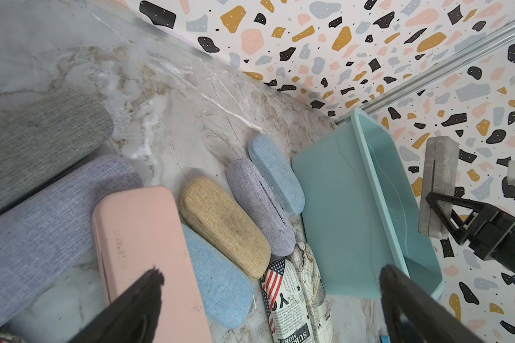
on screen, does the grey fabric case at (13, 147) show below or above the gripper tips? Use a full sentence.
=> The grey fabric case at (13, 147) appears above the gripper tips in the picture.
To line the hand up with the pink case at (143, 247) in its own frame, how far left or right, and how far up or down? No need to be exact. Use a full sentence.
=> The alignment correction needed for the pink case at (143, 247) in gripper coordinates is 4 inches left and 3 inches down.
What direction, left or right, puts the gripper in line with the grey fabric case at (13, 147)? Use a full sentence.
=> To bring the tool in line with the grey fabric case at (13, 147), nudge it left.
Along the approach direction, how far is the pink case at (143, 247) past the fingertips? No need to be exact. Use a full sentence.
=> Along the tool axis, the pink case at (143, 247) sits beyond the tool tip by 3 inches.
